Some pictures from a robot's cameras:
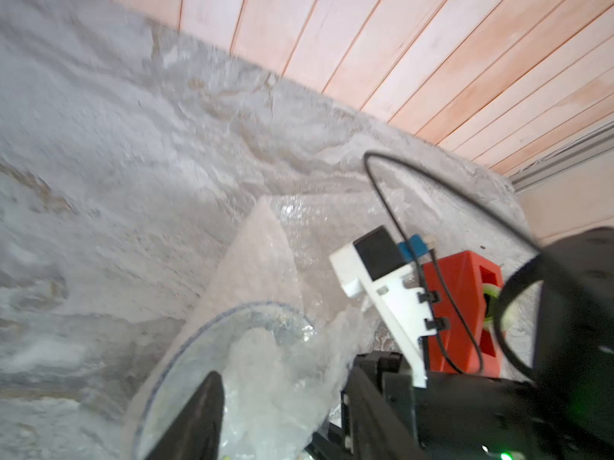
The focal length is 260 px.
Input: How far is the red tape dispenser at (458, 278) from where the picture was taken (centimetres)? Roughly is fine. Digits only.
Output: 30
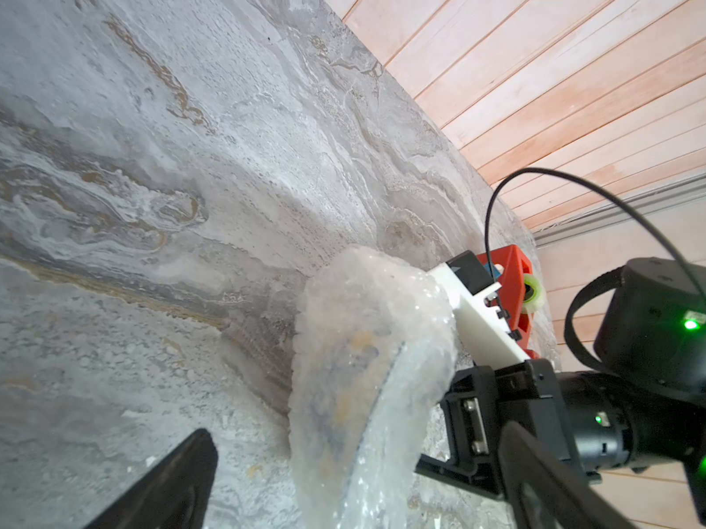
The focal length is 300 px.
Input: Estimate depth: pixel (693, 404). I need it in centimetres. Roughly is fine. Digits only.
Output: 14
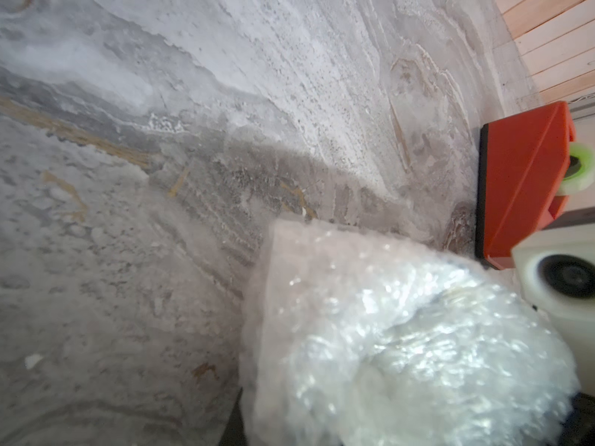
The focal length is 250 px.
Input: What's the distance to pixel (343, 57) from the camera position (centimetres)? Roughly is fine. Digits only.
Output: 16
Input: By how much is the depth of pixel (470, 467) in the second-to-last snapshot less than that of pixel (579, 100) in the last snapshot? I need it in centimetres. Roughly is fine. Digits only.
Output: 40
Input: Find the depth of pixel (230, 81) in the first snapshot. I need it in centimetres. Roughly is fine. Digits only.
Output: 30
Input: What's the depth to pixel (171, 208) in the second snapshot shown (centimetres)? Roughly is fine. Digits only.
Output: 17
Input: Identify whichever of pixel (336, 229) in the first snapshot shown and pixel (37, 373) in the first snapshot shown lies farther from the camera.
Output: pixel (336, 229) in the first snapshot shown
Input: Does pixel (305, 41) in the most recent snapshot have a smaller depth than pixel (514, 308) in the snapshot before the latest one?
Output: yep
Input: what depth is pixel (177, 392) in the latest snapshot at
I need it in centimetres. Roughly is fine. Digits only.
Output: 9
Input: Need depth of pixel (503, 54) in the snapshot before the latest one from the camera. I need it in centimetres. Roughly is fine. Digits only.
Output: 40
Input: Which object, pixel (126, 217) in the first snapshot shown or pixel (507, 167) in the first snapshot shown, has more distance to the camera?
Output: pixel (507, 167) in the first snapshot shown
